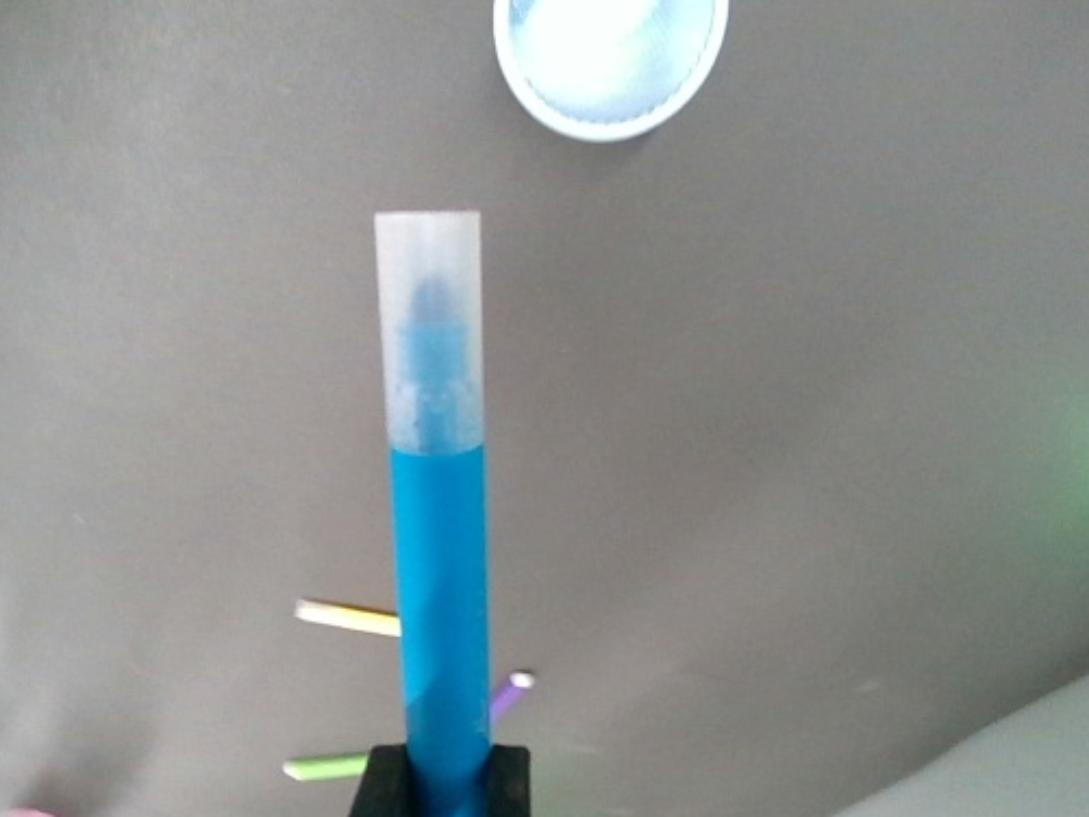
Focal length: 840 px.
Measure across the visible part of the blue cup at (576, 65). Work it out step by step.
Actual span: about 8.3 cm
Opposite edges: (501, 65), (711, 65)
Span in pixels = 711 - 501 = 210 px
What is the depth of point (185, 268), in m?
0.496
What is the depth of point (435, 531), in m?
0.147
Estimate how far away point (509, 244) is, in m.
0.487
